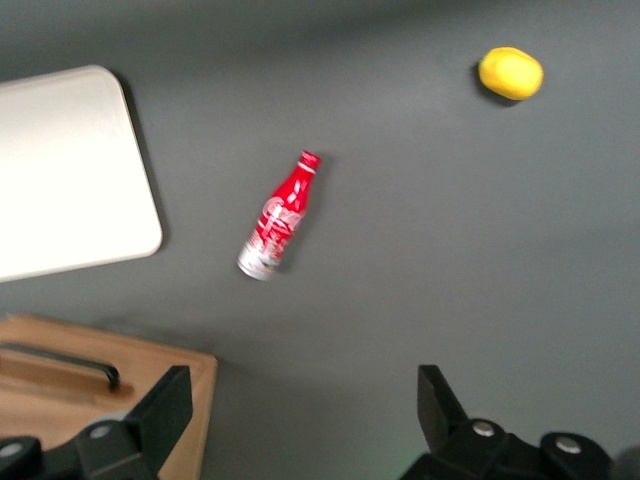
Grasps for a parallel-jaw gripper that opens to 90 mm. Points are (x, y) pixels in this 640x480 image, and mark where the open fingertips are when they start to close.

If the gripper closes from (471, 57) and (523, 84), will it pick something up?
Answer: No

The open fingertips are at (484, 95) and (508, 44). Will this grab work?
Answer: Yes

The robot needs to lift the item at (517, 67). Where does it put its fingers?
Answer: [[485, 48], [526, 101]]

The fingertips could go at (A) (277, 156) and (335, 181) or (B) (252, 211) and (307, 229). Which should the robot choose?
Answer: B

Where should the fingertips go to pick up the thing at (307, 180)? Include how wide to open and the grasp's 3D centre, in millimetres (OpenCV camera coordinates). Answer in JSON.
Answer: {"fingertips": [[258, 204], [304, 227]], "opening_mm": 73, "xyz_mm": [-61, -35, 552]}

